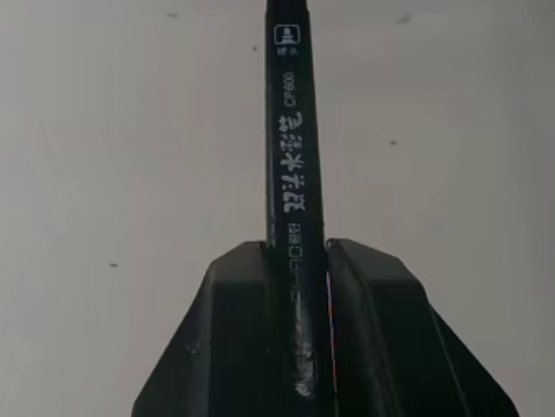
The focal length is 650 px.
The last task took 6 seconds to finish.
Checking: how far is the surface at (x=365, y=358) from the surface at (x=18, y=373)? Answer in metres. Answer: 0.138
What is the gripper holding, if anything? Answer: A dark pen with white printing
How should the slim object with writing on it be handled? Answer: Grip it gently around the barrel
Taking depth into account, what's the distance between the marker at (x=296, y=142) and the surface at (x=403, y=389)? Answer in metres. Answer: 0.051
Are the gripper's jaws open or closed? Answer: Closed around an object
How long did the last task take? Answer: The last task took 6 seconds.
